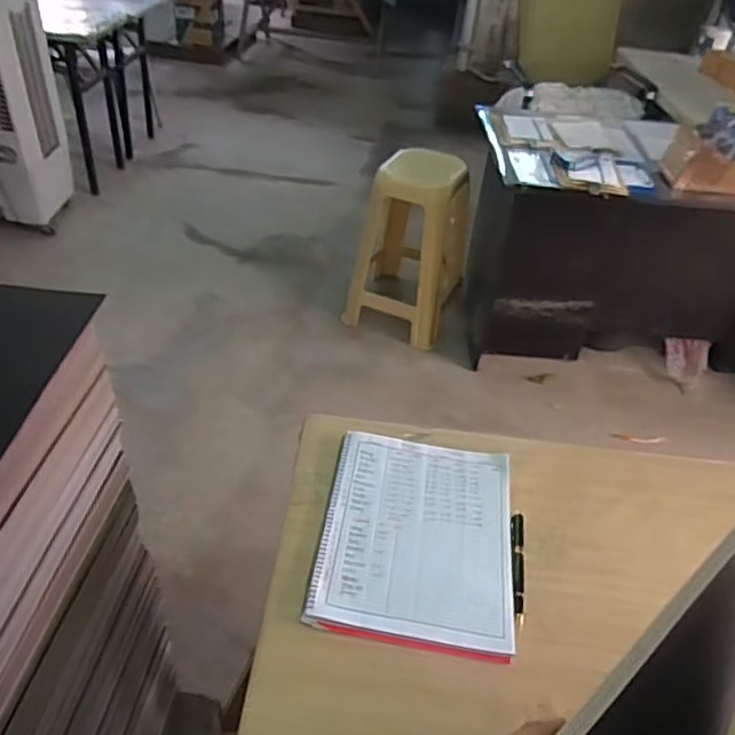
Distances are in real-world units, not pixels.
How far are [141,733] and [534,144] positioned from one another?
221.8cm

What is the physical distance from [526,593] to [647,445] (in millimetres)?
2138

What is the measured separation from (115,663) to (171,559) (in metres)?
1.031

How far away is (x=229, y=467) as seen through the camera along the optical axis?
7.420ft

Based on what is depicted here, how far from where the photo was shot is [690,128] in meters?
2.288

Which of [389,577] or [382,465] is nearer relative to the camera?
[389,577]

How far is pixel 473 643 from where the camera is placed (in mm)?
722

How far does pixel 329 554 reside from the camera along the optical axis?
79.2 centimetres

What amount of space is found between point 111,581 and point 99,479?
0.201 metres

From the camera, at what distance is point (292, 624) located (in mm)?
721

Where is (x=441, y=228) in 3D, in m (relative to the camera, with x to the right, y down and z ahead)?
(0.309, -0.582, 2.861)

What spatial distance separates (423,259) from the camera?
9.394 ft

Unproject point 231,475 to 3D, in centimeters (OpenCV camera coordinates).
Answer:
(-44.7, 35.7, 225.5)

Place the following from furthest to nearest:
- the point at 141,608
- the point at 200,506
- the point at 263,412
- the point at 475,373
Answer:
the point at 475,373
the point at 263,412
the point at 200,506
the point at 141,608

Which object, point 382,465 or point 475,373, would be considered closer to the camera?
point 382,465

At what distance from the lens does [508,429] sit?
268.1 cm

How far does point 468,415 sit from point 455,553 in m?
1.882

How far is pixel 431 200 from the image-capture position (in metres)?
2.741

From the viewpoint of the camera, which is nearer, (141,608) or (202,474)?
(141,608)

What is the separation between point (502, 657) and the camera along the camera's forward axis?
0.715m

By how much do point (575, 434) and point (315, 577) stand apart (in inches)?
86.65

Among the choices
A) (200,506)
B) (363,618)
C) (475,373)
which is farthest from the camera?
(475,373)

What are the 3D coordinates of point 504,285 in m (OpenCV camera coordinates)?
(0.562, -0.336, 2.811)
